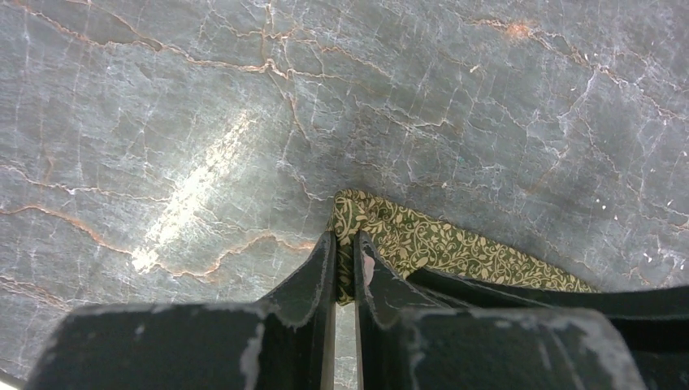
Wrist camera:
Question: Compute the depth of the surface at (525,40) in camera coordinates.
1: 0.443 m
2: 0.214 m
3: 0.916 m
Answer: 2

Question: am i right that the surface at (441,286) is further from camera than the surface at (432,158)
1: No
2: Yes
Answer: 1

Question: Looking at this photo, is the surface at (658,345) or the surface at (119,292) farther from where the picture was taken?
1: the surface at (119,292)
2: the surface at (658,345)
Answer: 1

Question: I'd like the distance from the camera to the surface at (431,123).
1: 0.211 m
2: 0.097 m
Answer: 1

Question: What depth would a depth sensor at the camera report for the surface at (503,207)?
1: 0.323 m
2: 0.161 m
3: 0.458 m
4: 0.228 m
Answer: 4

